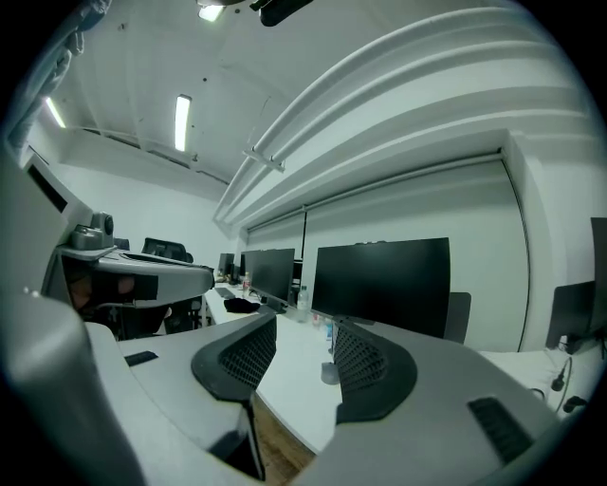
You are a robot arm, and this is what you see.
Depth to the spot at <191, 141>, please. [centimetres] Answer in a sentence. From where the picture was taken, the spot at <191, 141> is about 206.4 centimetres away.
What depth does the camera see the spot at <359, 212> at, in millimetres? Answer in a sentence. The camera sees the spot at <359, 212> at a depth of 1086 millimetres.
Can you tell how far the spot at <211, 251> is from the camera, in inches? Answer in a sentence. The spot at <211, 251> appears at a camera distance of 113.6 inches.
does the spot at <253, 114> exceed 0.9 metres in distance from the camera Yes.
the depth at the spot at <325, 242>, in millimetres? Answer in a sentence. Relative to the camera, the spot at <325, 242> sits at a depth of 1300 millimetres.
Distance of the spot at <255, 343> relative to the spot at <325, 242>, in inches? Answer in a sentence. The estimated distance from the spot at <255, 343> to the spot at <325, 242> is 48.9 inches.
